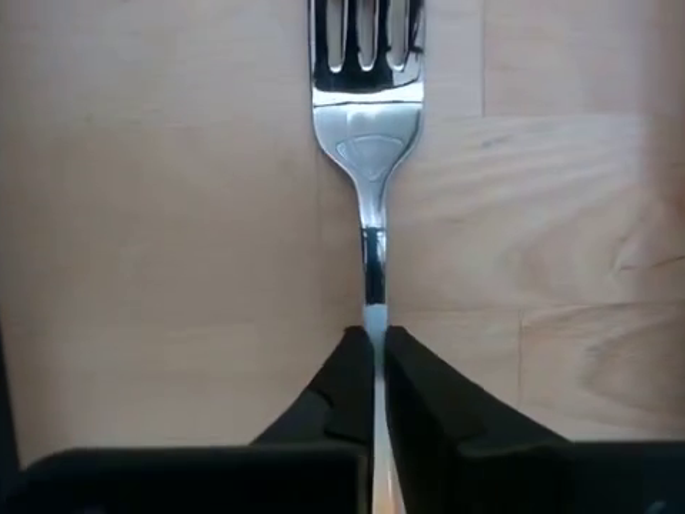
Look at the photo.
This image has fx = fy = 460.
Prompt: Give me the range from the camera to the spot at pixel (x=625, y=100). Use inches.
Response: Around 4.4 in.

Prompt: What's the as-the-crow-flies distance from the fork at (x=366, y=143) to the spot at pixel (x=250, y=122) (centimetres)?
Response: 2.9 cm or so.

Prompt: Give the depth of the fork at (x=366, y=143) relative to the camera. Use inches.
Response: 4.3 in, roughly.

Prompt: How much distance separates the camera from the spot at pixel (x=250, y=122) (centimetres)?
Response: The spot at pixel (x=250, y=122) sits about 11.2 cm away.

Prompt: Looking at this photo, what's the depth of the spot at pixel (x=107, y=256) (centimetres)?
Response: 11.6 cm from the camera.

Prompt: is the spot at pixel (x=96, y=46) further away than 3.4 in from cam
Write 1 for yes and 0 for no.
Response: 1

